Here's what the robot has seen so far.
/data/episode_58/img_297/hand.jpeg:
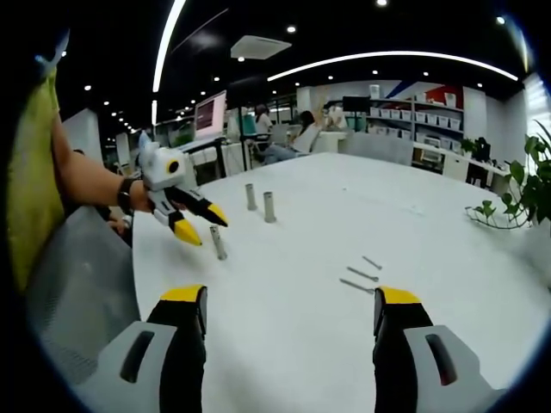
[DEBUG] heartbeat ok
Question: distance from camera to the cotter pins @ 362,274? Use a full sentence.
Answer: Measured from the camera, the cotter pins @ 362,274 are 9.4 inches away.

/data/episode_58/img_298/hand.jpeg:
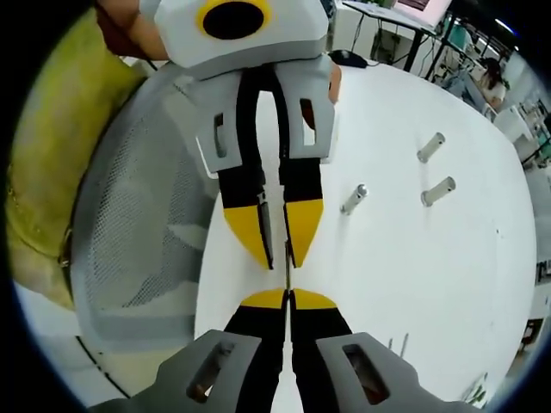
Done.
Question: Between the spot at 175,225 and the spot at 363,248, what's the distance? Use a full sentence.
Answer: The vector from the spot at 175,225 to the spot at 363,248 has a length of 9.8 inches.

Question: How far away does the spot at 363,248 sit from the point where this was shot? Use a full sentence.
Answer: Measured from the camera, the spot at 363,248 is 8.3 inches away.

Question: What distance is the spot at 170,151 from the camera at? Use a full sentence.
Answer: The spot at 170,151 sits 8.2 inches from the camera.

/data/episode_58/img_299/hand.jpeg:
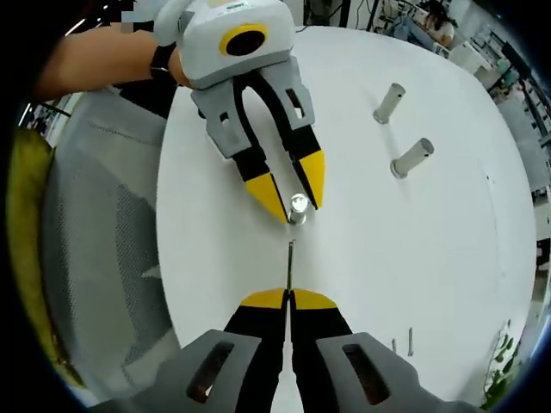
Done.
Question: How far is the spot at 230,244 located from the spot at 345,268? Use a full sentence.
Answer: The spot at 230,244 and the spot at 345,268 are 4.8 inches apart.

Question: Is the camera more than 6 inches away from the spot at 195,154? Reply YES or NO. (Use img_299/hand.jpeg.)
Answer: YES

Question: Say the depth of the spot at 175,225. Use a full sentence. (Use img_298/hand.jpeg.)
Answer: The camera's distance to the spot at 175,225 comes out to 8.6 inches.

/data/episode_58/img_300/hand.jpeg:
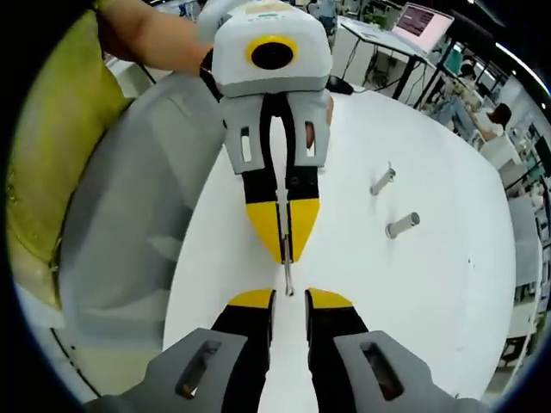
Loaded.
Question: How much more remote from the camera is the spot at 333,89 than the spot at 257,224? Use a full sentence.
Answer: The difference in camera distance, the spot at 333,89 minus the spot at 257,224, is 10.4 inches.

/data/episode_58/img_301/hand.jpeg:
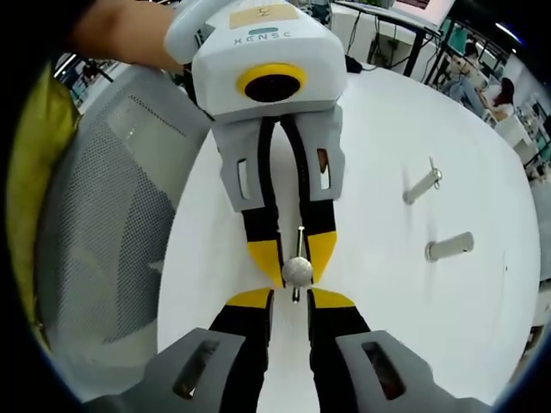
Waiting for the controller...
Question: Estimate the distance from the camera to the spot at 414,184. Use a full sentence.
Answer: The camera is separated from the spot at 414,184 by 7.6 inches.

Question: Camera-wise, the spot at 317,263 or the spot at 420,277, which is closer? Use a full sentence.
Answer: Of the spot at 317,263 and the spot at 420,277, nearest the camera position is the spot at 317,263.

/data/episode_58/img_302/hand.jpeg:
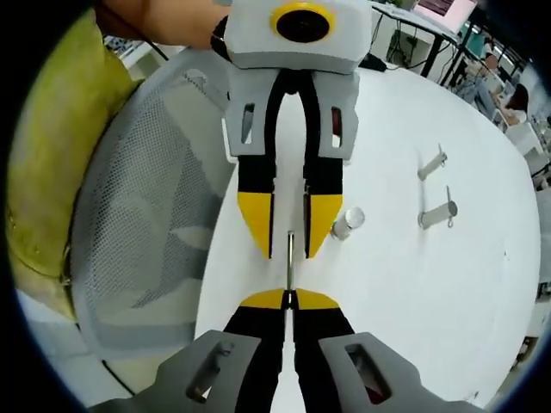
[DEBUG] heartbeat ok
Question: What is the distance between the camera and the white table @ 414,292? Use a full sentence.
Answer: As far as I can tell, the white table @ 414,292 is 6.9 inches from the camera.

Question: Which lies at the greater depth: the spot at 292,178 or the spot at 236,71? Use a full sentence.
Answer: Of the spot at 292,178 and the spot at 236,71, the one sitting further away is the spot at 292,178.

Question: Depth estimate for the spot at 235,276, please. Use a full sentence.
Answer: Along the camera's viewing axis, the spot at 235,276 is 8.1 inches out.

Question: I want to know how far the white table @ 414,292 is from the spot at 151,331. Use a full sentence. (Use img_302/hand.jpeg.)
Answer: The straight-line distance between the white table @ 414,292 and the spot at 151,331 is 13.5 inches.

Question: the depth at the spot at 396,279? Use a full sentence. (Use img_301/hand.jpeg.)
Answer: The range from the camera to the spot at 396,279 is 6.2 inches.

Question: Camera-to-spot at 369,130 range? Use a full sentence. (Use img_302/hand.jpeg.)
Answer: The camera's distance to the spot at 369,130 comes out to 9.8 inches.

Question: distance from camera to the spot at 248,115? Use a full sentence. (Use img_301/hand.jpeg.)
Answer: The depth of the spot at 248,115 is 3.7 inches.

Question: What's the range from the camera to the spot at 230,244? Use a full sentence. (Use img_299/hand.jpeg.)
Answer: The distance between the lens and the spot at 230,244 is 7.3 inches.

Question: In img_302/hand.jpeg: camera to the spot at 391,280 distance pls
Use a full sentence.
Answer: The distance from the camera to the spot at 391,280 is 7.3 inches.

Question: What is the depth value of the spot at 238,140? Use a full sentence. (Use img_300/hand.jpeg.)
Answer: The camera sees the spot at 238,140 at a depth of 4.6 inches.

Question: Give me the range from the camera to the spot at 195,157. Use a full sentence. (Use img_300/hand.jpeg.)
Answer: The estimated depth of the spot at 195,157 from the camera is 12.6 inches.

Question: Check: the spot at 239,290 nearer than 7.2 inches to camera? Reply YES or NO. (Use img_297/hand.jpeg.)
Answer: NO

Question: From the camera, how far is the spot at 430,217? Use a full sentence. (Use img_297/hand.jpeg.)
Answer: The spot at 430,217 is at a depth of 13.8 inches.

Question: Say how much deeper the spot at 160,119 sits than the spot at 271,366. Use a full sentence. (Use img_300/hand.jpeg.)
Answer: The depth gap between the spot at 271,366 and the farther spot at 160,119 is 1.4 inches.

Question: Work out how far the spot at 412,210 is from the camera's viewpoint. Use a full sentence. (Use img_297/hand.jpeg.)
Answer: The distance between the lens and the spot at 412,210 is 15.5 inches.

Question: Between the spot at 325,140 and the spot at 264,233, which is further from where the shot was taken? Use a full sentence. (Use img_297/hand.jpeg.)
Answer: Of the spot at 264,233 and the spot at 325,140, the one with the larger depth is the spot at 325,140.

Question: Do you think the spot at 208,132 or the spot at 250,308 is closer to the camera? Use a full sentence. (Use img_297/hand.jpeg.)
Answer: Out of the spot at 208,132 and the spot at 250,308, closest to the camera is the spot at 250,308.

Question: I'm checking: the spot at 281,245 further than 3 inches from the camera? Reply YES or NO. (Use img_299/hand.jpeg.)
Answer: YES

